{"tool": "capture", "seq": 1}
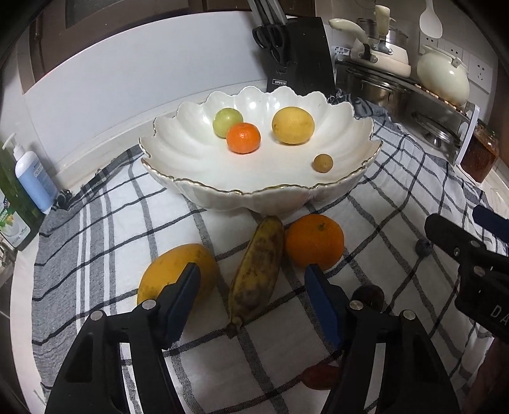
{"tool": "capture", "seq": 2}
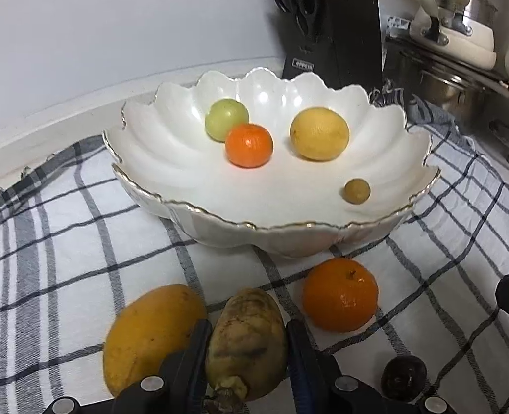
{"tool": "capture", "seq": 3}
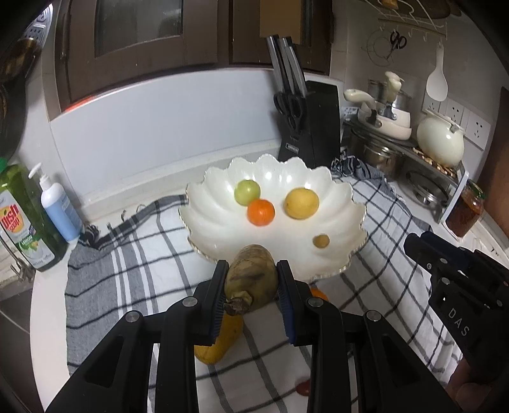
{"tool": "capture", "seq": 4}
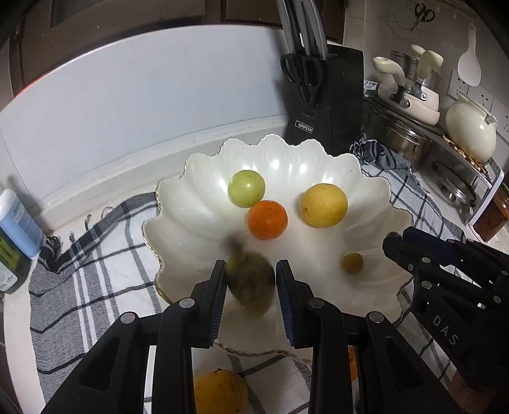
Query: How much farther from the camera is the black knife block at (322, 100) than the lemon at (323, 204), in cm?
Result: Something like 6.4 centimetres.
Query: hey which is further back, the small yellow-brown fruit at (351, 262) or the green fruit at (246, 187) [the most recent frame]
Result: The farther one is the green fruit.
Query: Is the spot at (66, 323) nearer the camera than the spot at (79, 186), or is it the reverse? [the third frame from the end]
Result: The spot at (66, 323) is nearer the lens.
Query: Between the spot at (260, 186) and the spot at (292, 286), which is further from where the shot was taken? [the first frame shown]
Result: The spot at (260, 186), by depth.
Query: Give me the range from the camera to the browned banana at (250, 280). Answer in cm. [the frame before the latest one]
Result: That's 9.3 centimetres.
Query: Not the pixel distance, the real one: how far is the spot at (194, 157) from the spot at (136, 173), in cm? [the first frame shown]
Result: Around 10.4 centimetres.
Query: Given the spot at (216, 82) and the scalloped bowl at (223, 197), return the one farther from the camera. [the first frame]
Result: The spot at (216, 82) is farther.
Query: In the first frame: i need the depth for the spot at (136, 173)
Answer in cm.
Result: Estimated at 26.5 centimetres.
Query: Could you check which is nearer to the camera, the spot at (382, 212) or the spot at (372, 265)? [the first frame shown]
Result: The spot at (372, 265) is the nearer one.
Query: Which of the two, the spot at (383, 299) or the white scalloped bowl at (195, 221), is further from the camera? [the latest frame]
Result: The white scalloped bowl at (195, 221) is the farther one.
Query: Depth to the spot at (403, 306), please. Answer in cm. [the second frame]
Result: Maybe 18.8 centimetres.
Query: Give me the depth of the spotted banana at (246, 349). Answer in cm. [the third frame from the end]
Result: 8.7 centimetres, roughly.
